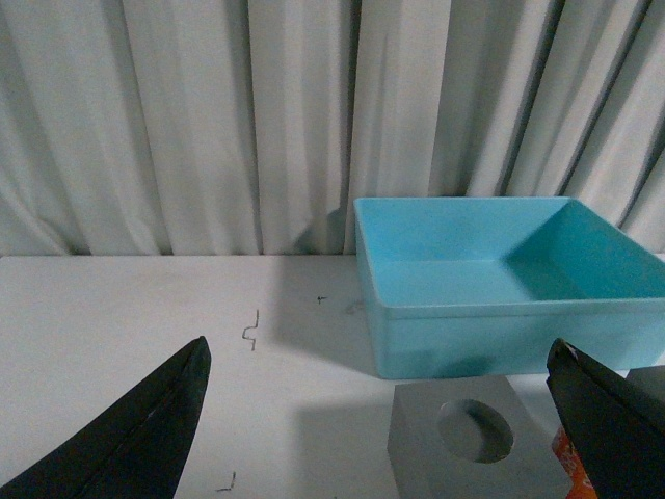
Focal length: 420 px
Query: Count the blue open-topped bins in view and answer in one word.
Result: One
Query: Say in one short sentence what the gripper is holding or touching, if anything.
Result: The gripper does not appear to be holding anything.
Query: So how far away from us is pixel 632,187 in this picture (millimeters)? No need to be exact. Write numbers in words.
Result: Five hundred eighty-nine millimetres.
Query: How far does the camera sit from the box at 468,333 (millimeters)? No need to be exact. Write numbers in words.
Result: Three hundred eighty-six millimetres.
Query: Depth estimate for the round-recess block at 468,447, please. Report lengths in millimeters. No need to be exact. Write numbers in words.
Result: Two hundred eighty-six millimetres.
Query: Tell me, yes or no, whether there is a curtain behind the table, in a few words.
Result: Yes, a pale curtain.
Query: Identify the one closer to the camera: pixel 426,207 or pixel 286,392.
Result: Pixel 286,392.
